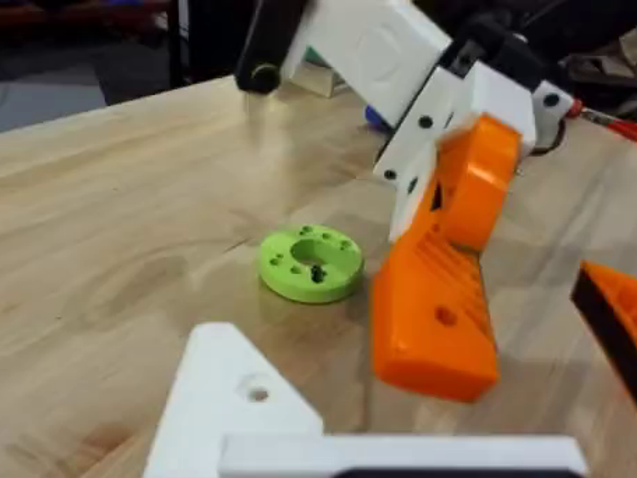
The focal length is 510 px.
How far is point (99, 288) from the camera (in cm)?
39.1
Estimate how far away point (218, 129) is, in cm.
63.8
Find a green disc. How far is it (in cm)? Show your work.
Position in the image: (309, 256)
Opposite edges: (260, 264), (362, 264)
Apparent span = 362 - 260 = 102 px
Physical span ≈ 8.4 cm
Depth = focal length * physical span / apparent span = 510 * 8.4 / 102 = 42.0 cm
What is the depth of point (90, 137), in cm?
57.2
